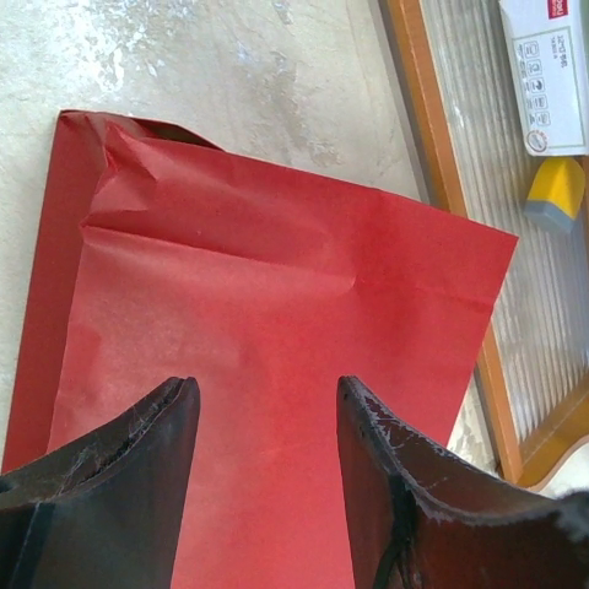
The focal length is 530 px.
To get the white box at (557, 30) to the horizontal middle of the wrist-camera image, which way does it need to be moved sideways? Answer: left
To end up at the red paper at (250, 275), should the white box at (557, 30) be nudged left or right? Answer: left
Considering only the vertical axis of the image, is the white box at (557, 30) down or up from the red paper at (250, 275)? Answer: up
So to get the white box at (557, 30) to the red paper at (250, 275), are we moving it closer to the camera or farther from the camera? Answer: closer
